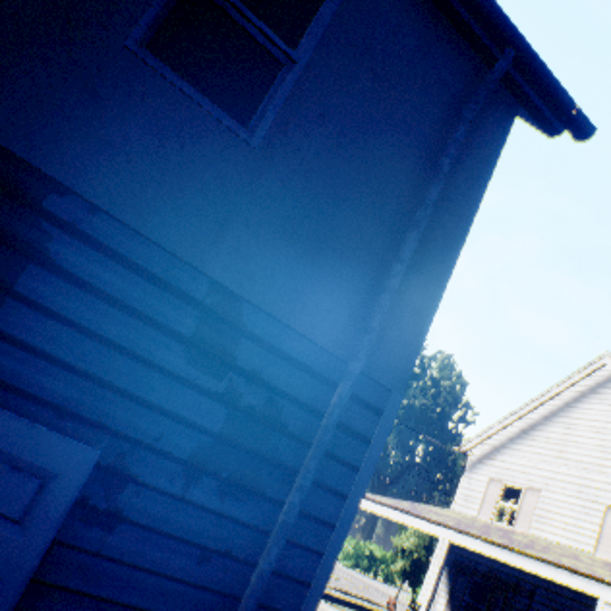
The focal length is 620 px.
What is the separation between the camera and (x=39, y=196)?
3.90m

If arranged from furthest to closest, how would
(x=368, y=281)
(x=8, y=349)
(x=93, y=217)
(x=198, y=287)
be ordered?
(x=368, y=281)
(x=198, y=287)
(x=93, y=217)
(x=8, y=349)

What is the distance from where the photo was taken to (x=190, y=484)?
4259mm

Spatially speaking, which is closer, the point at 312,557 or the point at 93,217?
the point at 93,217

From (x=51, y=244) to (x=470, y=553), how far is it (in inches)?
840

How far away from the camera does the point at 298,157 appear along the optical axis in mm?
4777

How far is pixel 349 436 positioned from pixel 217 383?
118cm

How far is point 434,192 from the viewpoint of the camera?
5.28 meters

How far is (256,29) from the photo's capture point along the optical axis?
15.4 feet

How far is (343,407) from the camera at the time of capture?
4728 mm

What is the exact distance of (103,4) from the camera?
4.13 metres

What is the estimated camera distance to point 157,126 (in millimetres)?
4259

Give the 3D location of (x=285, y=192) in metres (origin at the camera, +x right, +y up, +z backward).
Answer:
(-0.12, 0.84, -4.71)

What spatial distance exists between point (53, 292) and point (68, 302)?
3.9 inches

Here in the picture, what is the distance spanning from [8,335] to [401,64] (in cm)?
369

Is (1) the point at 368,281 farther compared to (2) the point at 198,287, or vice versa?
(1) the point at 368,281

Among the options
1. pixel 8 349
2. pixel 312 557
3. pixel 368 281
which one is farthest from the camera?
pixel 368 281

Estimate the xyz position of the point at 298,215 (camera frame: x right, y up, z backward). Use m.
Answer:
(-0.02, 0.68, -4.76)

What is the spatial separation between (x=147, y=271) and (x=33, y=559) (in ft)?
5.83

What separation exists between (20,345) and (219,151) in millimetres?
1777

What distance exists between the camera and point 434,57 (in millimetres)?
5512

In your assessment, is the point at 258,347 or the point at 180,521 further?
the point at 258,347

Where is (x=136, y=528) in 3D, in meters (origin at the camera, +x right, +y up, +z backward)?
(-1.04, -1.42, -4.08)
